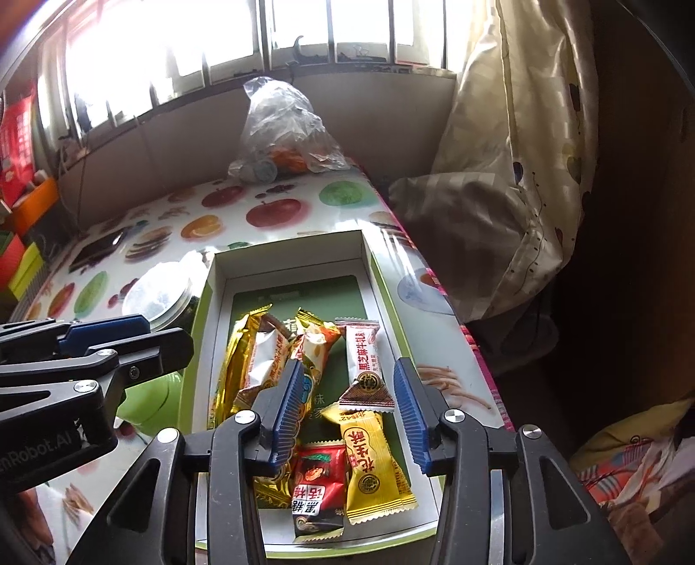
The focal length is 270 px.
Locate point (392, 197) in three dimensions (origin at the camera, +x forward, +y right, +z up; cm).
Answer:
(59.0, 10.7, 23.1)

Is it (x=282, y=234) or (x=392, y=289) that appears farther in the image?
(x=282, y=234)

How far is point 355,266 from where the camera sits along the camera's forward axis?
25.8 cm

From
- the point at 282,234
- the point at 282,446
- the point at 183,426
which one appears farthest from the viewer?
the point at 282,234

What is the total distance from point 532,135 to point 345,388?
517 millimetres

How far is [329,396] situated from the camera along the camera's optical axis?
0.172m

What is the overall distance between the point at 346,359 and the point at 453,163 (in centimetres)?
55.5

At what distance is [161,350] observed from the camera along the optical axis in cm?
9.2

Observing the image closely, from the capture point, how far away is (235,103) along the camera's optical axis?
42.9 centimetres

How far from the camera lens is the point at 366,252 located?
0.241 metres

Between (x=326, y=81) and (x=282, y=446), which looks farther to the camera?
(x=326, y=81)

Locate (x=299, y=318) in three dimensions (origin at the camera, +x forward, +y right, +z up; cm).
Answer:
(19.6, -3.5, -1.7)

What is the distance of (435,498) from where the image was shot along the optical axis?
11.8 cm

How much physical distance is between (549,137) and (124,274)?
0.745m

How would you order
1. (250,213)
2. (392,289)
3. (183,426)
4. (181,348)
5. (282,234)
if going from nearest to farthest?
(181,348), (183,426), (392,289), (282,234), (250,213)

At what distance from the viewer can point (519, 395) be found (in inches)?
22.22

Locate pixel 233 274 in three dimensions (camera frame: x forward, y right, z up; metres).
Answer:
(0.253, -0.114, 0.021)

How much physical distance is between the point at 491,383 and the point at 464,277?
0.371 meters

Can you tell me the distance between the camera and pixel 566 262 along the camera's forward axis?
386 mm

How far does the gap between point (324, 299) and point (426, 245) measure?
1.261 feet

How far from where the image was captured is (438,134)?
1.797 ft

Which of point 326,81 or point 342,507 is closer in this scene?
point 342,507
